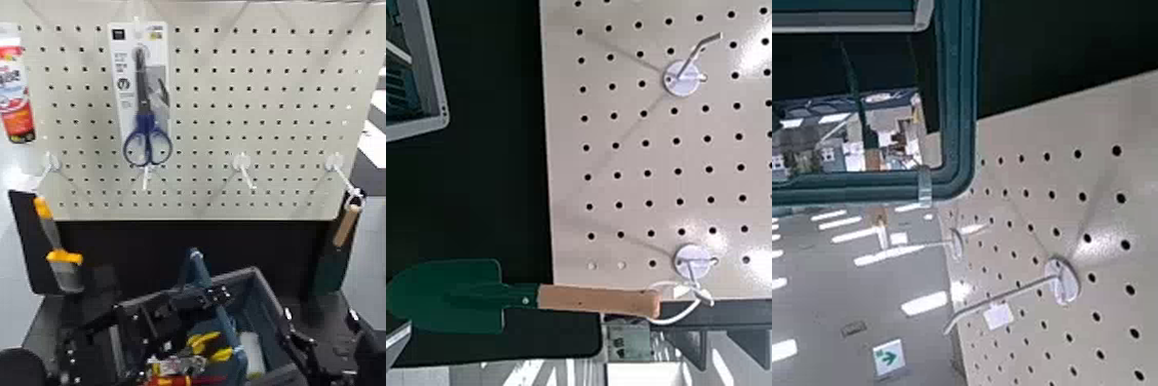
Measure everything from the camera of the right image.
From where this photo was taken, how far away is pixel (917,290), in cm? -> 376.8 cm.
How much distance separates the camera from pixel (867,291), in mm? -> 3677 mm.
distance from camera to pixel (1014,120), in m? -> 0.303 m.
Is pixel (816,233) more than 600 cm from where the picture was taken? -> No.
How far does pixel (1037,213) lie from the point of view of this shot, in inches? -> 11.8 in.
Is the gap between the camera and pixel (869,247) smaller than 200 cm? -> No.
